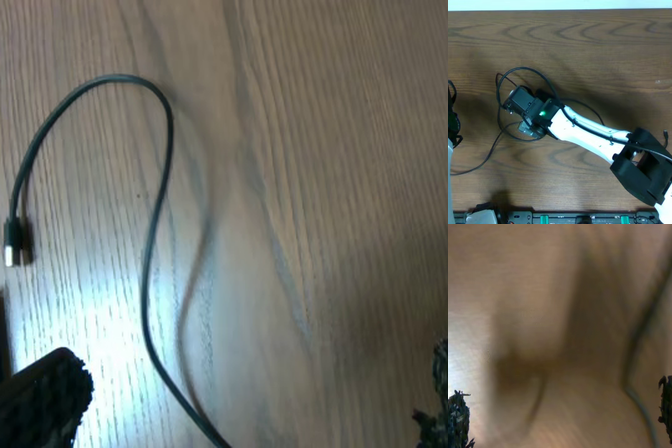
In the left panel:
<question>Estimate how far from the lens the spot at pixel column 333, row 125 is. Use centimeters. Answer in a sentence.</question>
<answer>Measured from the camera, the spot at pixel column 333, row 125 is 28.2 cm away.</answer>
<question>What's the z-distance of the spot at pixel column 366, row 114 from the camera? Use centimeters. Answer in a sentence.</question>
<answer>The range from the camera to the spot at pixel column 366, row 114 is 28.1 cm.</answer>
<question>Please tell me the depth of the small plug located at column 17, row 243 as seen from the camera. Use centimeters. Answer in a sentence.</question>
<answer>The depth of the small plug located at column 17, row 243 is 29.0 cm.</answer>
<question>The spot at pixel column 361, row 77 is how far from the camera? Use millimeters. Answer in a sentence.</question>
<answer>The range from the camera to the spot at pixel column 361, row 77 is 285 mm.</answer>
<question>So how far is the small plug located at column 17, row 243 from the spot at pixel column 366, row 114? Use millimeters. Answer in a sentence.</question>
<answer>The spot at pixel column 366, row 114 lies at a distance from the small plug located at column 17, row 243 of about 260 mm.</answer>
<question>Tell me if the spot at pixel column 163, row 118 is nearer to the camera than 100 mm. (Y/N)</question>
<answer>N.</answer>
